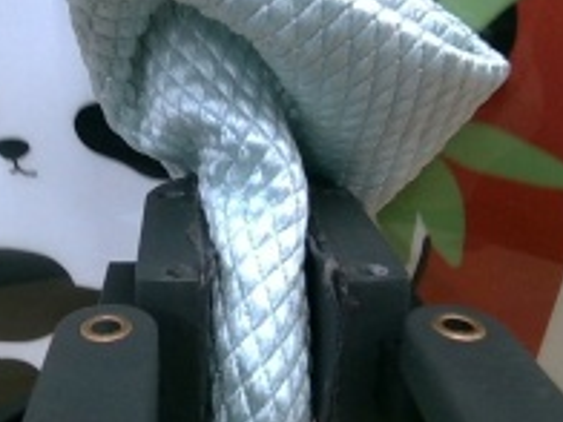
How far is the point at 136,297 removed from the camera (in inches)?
2.85

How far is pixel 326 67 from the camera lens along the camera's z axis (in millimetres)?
82

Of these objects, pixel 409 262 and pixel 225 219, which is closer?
pixel 225 219

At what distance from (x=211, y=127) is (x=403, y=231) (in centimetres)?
5.3

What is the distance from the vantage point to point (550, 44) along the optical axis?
4.32 inches

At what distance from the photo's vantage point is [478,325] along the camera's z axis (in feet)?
0.243

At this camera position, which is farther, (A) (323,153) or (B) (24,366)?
(B) (24,366)

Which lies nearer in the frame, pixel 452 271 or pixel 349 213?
pixel 349 213

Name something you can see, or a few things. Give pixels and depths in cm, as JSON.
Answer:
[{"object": "pale blue quilted cloth", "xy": [262, 99], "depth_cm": 8.5}]

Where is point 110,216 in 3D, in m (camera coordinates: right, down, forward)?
(-0.036, 0.001, 0.128)

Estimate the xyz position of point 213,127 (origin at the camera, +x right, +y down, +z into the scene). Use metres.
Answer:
(-0.009, -0.011, 0.084)

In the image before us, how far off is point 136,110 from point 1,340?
92 mm

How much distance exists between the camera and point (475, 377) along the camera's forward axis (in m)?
0.065

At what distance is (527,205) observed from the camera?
127 mm

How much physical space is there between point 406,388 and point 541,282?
0.244ft

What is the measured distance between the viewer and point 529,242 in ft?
0.429

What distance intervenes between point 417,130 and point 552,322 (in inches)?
2.85

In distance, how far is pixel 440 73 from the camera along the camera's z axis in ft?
0.273
